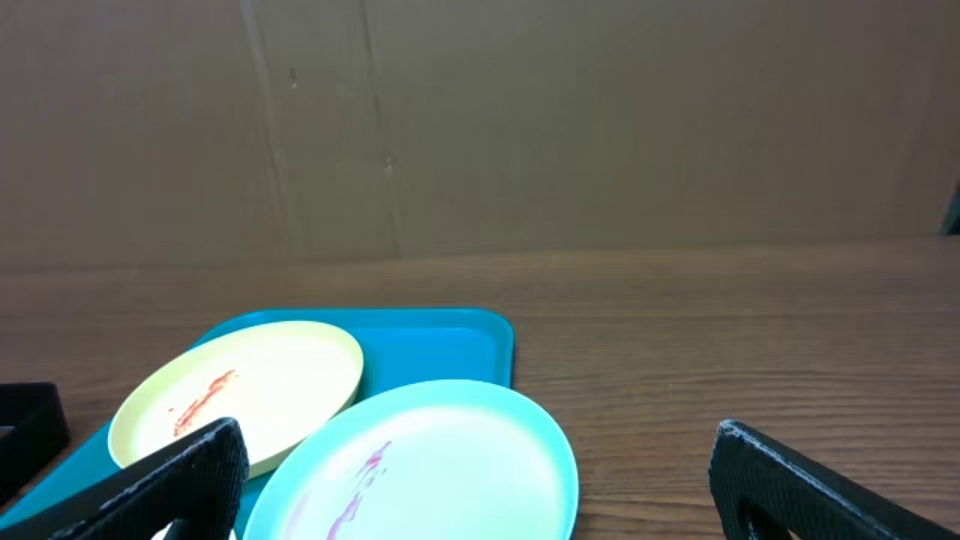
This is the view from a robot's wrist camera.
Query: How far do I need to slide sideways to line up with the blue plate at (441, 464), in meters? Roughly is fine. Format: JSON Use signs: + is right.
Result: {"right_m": -0.02}
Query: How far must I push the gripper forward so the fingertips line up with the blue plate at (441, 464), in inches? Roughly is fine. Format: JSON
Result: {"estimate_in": 6}
